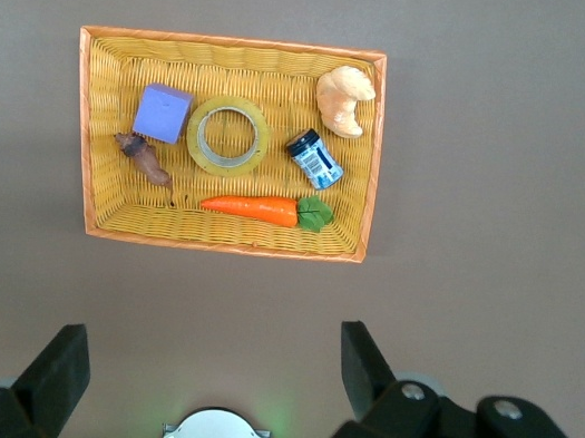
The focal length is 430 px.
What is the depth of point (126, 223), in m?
0.61
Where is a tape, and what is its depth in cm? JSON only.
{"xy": [221, 165], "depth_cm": 59.9}
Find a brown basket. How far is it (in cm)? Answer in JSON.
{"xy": [275, 75], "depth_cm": 60.3}
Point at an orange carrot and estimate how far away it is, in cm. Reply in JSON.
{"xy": [278, 210], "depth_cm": 61.7}
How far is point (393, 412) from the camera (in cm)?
9.6
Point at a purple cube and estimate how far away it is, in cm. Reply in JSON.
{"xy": [164, 108], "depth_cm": 55.9}
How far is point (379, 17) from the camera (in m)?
0.59
